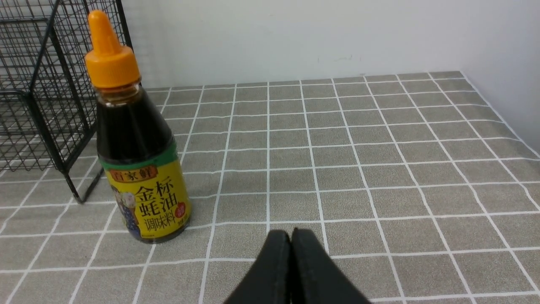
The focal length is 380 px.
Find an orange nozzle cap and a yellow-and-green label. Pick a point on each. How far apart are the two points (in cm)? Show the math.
Orange nozzle cap: at (111, 61), depth: about 24.5 cm
Yellow-and-green label: at (147, 182), depth: about 28.6 cm
Difference across the image: about 8.0 cm
Depth difference = 28.6 - 24.5 = 4.1 cm
Total distance = sqrt(difference across the image^2 + depth difference^2) = sqrt(8.0^2 + 4.1^2) = 9.0 cm
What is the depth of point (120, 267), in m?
0.306
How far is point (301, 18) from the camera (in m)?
0.527
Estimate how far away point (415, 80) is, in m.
0.557
